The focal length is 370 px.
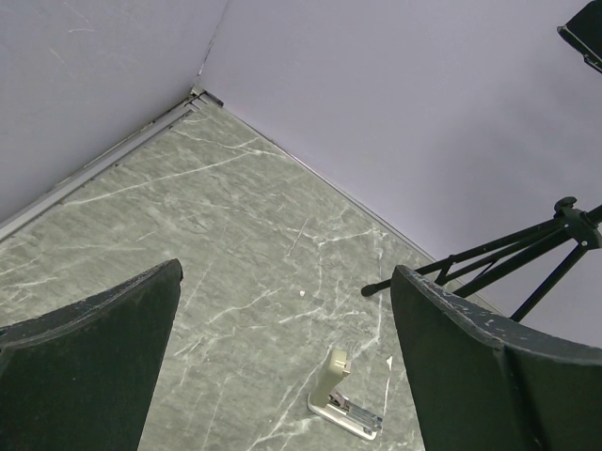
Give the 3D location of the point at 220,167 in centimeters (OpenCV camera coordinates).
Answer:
(-13.5, -10.3, 62.8)

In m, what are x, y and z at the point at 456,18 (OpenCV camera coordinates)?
(0.236, -0.315, 0.547)

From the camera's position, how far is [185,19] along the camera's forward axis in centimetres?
52.8

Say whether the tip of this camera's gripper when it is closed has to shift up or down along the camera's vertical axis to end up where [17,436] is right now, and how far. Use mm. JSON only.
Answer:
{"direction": "down", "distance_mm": 21}

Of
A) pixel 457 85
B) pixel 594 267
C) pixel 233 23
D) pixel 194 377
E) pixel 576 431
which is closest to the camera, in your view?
pixel 576 431

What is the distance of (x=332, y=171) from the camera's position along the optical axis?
0.771 m

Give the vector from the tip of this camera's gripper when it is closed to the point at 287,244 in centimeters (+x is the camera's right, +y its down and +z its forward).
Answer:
(-1.4, 1.0, 45.6)

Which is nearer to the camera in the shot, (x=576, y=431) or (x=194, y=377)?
(x=576, y=431)

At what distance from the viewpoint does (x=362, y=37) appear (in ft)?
1.969

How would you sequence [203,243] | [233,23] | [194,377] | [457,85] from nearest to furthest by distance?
[194,377] → [203,243] → [457,85] → [233,23]

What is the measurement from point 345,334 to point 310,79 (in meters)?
0.449

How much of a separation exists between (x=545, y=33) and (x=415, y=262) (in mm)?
445

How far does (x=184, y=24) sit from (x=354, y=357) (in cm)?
55.0

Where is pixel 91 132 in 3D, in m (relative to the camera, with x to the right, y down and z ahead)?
(-0.272, -0.126, 0.478)

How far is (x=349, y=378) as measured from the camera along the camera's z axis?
518mm

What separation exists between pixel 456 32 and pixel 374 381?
541mm

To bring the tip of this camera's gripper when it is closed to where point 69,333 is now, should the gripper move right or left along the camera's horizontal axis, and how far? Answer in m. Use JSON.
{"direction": "left", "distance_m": 0.044}

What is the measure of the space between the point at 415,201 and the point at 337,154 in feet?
0.615

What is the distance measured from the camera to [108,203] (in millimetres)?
478

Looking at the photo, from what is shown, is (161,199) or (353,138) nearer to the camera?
(161,199)

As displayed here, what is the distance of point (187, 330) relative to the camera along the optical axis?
43.6cm

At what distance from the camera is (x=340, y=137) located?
720mm

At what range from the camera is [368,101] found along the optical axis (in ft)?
2.174

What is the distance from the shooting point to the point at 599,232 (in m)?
0.495

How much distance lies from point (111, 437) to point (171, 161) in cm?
53.1

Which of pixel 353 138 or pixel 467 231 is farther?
pixel 467 231

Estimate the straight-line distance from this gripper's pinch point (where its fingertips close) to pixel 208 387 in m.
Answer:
0.322
